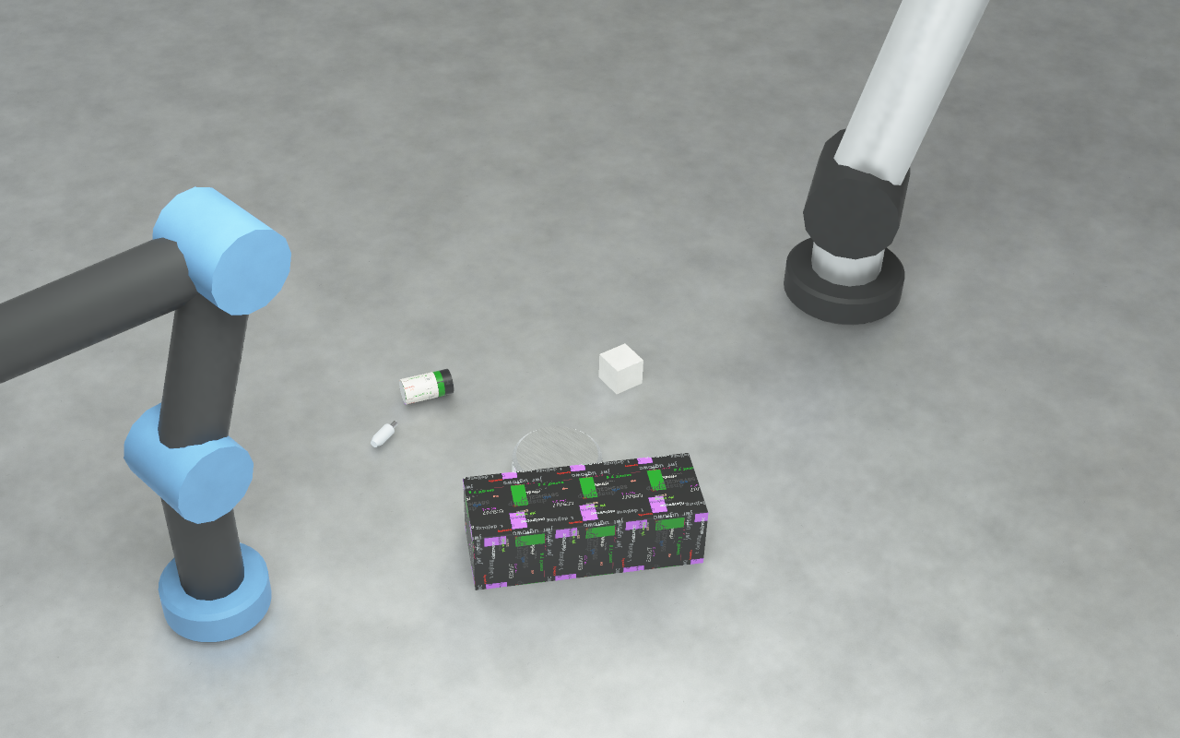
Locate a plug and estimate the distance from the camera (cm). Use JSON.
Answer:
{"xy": [383, 434], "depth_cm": 147.2}

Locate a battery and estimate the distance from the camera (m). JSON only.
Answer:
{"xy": [426, 386], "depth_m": 1.511}

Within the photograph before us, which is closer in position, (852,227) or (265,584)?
(265,584)

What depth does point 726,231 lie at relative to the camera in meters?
1.765

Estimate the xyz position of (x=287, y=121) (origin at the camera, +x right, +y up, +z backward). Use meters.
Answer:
(-0.386, 0.316, -1.929)

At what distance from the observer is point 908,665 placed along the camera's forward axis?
50.54 inches

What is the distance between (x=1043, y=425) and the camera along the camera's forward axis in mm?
1518

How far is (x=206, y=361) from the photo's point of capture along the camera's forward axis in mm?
1139

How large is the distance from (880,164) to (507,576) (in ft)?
1.865

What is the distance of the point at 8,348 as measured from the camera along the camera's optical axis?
1.099 meters

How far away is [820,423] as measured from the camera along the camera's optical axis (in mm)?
1513

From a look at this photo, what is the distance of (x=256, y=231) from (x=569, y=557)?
42.1cm

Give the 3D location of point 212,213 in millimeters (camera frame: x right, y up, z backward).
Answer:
(-275, 113, -1103)

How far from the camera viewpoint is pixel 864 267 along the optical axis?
5.306 feet

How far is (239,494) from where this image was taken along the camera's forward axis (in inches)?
47.75

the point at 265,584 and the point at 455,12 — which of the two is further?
the point at 455,12

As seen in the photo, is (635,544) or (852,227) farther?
(852,227)

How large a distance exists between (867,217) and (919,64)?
174mm

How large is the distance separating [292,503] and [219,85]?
793mm
